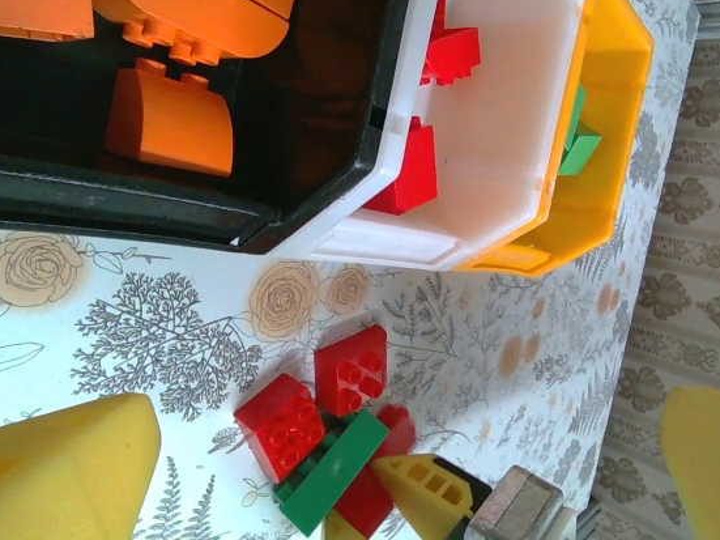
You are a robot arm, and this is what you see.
Would a 5.3 cm slot accommodate the green lego seen at (314, 487) widthwise?
a: No
b: Yes
b
I'm trying to tell which is farther from the camera, the green lego seen at (314, 487) or the orange lego seen at (169, 122).
a: the orange lego
b: the green lego
b
How far does the green lego seen at (314, 487) extend at its longest?
a: 3.7 cm
b: 6.4 cm
c: 11.0 cm
d: 18.9 cm
b
What's the camera's distance to the black container?
a: 17.8 cm
b: 28.3 cm
a
